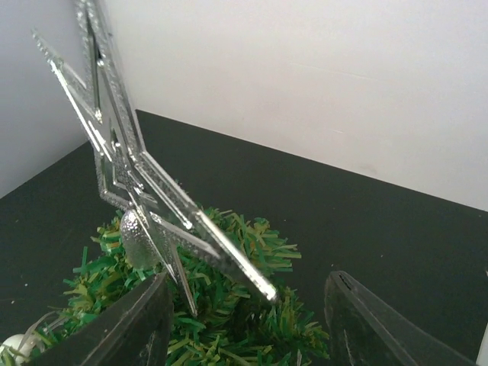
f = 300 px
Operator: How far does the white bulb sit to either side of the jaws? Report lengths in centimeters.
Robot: left: 11.5 cm
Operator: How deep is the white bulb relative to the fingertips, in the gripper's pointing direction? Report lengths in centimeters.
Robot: 3.2 cm
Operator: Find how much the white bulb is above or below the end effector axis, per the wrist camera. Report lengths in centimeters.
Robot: down: 7.4 cm
